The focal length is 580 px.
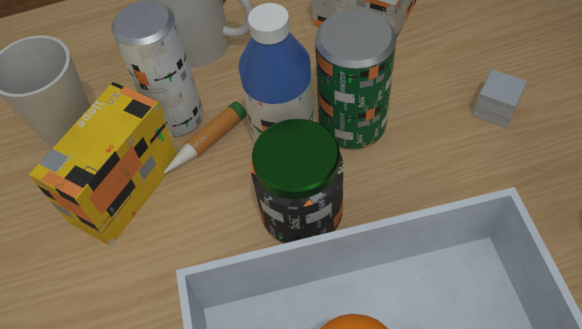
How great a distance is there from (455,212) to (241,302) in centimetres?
18.7

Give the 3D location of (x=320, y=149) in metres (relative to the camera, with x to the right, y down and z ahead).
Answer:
(0.022, -0.011, 0.445)

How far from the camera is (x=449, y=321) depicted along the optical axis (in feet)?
1.513

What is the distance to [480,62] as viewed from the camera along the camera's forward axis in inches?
23.96

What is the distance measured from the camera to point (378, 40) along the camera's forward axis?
0.468m

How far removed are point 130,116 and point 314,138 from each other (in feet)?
0.521

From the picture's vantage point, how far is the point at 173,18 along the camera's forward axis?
486 millimetres

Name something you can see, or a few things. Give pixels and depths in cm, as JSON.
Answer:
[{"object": "bottle", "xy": [274, 71], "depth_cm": 44.9}, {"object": "cube", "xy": [499, 98], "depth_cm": 53.8}, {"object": "can", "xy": [355, 76], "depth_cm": 46.7}, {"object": "box", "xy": [108, 162], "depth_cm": 46.7}]

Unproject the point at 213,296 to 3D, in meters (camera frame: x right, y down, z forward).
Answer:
(-0.061, 0.105, 0.464)

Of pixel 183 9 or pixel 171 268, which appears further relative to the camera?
pixel 183 9

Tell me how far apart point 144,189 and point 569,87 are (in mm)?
426

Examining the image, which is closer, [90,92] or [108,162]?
[108,162]

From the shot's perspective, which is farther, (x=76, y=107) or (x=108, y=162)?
(x=76, y=107)

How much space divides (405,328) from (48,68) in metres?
0.393

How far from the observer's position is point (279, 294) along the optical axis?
0.483 m

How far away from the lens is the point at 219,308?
47.9 cm

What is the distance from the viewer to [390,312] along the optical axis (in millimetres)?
468

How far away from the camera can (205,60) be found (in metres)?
0.626
